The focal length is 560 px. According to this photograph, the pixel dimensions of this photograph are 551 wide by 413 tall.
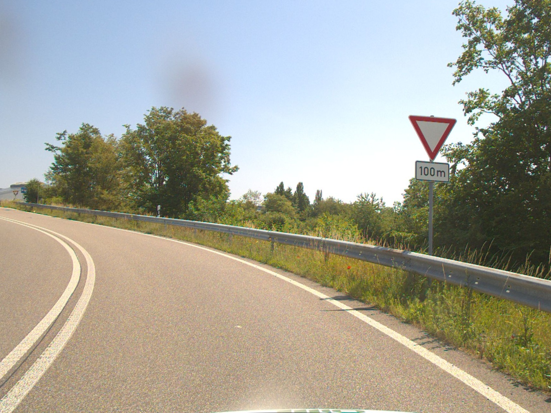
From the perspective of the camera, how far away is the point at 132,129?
1702 inches

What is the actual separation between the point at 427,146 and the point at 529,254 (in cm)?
298

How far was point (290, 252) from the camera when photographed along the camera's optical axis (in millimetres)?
15432

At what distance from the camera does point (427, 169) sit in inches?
361

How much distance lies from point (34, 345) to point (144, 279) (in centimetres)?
532

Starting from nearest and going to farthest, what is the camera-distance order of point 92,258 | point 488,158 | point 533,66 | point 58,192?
point 488,158 < point 533,66 < point 92,258 < point 58,192

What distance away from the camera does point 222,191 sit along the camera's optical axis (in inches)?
1405

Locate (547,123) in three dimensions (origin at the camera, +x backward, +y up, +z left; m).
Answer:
(-10.17, 1.48, -5.04)

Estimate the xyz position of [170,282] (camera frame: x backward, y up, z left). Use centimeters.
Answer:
(-1090, -141, 204)

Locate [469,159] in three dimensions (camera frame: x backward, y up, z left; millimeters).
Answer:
(-11325, 913, -3997)

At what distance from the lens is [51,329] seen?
22.6ft

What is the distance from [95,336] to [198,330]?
1.19 m

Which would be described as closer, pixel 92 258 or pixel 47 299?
pixel 47 299

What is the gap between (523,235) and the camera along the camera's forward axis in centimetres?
1047

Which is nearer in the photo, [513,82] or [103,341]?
[103,341]

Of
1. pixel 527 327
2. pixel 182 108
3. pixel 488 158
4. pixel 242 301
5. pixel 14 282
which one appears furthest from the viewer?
pixel 182 108

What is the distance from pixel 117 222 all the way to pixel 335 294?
2485cm

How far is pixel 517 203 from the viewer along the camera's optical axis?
10720 mm

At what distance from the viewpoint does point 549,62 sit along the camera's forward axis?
1315cm

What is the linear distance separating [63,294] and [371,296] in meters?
5.13

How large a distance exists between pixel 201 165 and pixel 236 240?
59.4ft

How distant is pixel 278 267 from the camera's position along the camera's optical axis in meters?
13.5

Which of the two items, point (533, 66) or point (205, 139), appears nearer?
point (533, 66)
